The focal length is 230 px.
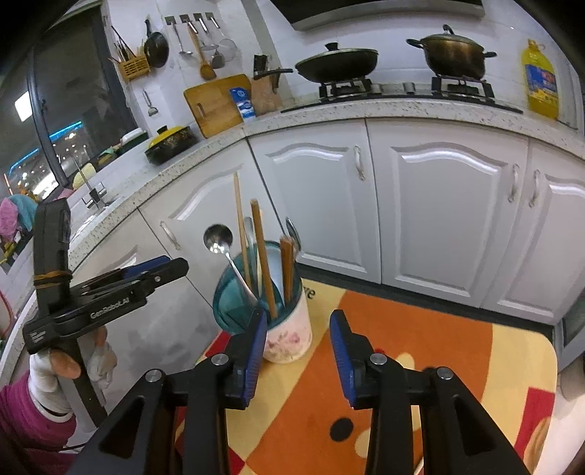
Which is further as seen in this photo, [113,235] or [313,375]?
[113,235]

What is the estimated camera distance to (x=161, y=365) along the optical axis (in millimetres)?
628

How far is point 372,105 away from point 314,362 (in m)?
0.55

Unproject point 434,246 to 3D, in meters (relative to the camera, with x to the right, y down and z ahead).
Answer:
(0.450, -0.043, 0.624)

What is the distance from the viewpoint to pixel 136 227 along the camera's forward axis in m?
0.51

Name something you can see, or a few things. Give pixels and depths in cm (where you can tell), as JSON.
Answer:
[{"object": "cloth", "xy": [402, 347], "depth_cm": 27.3}, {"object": "black wok", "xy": [336, 62]}, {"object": "yellow oil bottle", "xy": [541, 84]}, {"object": "pot", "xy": [453, 51]}, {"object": "speckled counter", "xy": [366, 110], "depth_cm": 44.2}, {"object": "cup", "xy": [289, 336], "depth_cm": 25.7}]

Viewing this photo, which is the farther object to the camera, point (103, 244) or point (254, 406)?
point (103, 244)

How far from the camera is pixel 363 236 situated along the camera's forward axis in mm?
782

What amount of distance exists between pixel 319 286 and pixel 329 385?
18.3 cm

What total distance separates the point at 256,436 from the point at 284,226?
866 mm

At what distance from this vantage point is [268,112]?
0.95m

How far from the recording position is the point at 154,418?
0.04 m

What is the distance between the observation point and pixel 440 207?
1.730 ft

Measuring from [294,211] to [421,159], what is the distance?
538 mm

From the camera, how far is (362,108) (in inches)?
17.46

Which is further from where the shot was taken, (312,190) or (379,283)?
(379,283)

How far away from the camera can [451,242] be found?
57.3 cm

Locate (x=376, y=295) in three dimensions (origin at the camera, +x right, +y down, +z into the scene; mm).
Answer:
(350, 152, 905)
